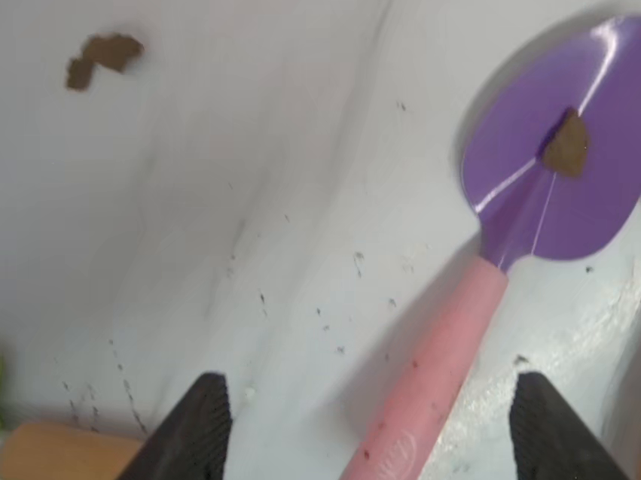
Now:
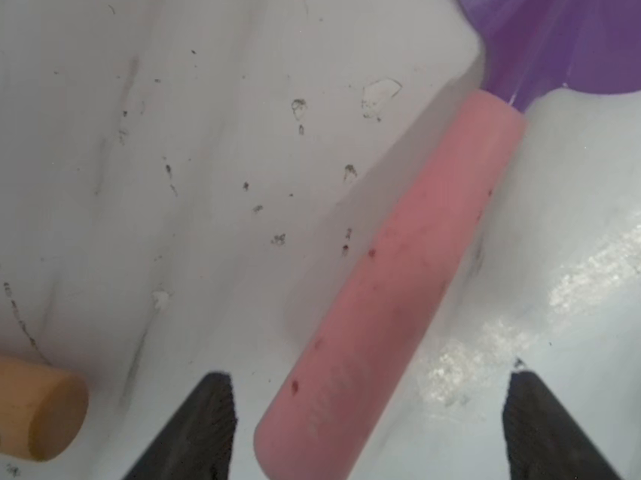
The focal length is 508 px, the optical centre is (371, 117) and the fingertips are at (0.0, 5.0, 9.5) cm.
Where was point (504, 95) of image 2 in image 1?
[495, 261]
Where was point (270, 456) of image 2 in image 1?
out of view
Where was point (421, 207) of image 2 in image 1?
[446, 334]
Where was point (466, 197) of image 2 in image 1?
[473, 327]
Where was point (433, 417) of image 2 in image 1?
out of view
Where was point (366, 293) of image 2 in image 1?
[413, 391]
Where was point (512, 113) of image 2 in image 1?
[501, 274]
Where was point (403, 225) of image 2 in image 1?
[435, 346]
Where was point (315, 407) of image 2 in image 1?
[383, 468]
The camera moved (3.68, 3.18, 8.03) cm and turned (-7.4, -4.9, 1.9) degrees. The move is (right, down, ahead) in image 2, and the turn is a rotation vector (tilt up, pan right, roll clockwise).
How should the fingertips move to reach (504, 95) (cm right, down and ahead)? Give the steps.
Same point in image 1: (495, 261)
Lens distortion: small, but non-square pixels can throw off triangulation
Depth by eye: about 13.3 cm
Right of the camera = (x - centre x) * depth / focal length = (504 - 371) * 13.3 / 508 = 3.5 cm
Down from the camera = (y - centre y) * depth / focal length = (95 - 117) * 13.3 / 508 = -0.6 cm
From the fingertips = (right, down, depth) - fingertips = (3.5, -0.6, 13.3) - (0.0, 5.0, 9.5) = (3.5, -5.6, 3.8) cm
Would closing now pinch that exact spot? no
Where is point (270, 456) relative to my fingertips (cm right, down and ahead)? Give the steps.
Same point in image 1: out of view, so can't triangulate
Depth by eye: about 12.1 cm
Right of the camera: about -2.4 cm
Down from the camera: about 7.6 cm
From the fingertips = (right, down, depth) - fingertips = (-2.4, 7.6, 12.1) - (0.0, 5.0, 9.5) = (-2.4, 2.6, 2.6) cm
Would closing now pinch that exact spot? no
